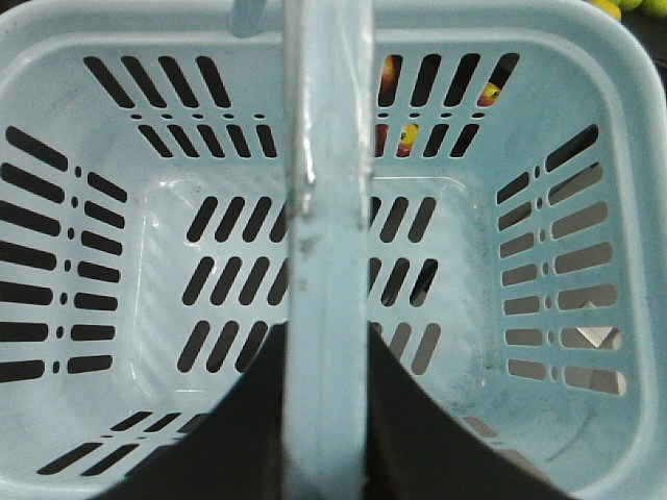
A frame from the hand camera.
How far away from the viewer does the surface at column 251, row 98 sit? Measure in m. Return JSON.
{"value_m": 0.26}
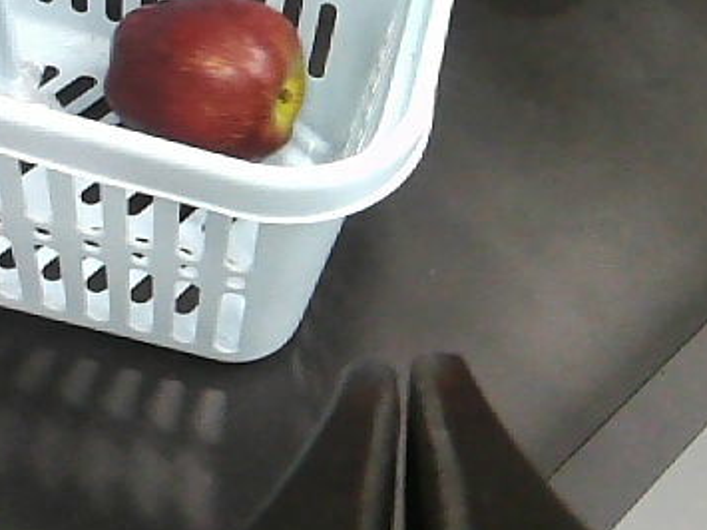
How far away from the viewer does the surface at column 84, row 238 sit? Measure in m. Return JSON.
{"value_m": 0.33}
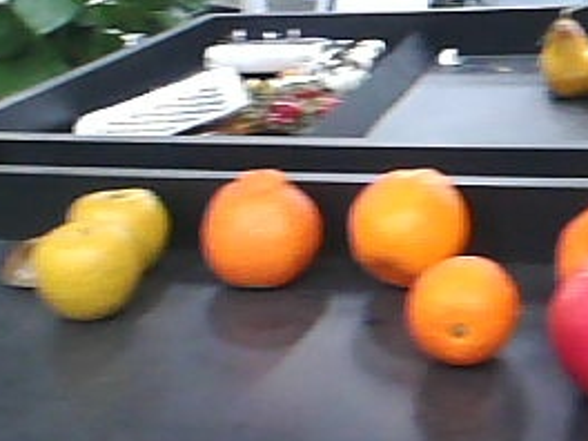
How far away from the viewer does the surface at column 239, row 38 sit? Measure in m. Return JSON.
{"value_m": 1.63}
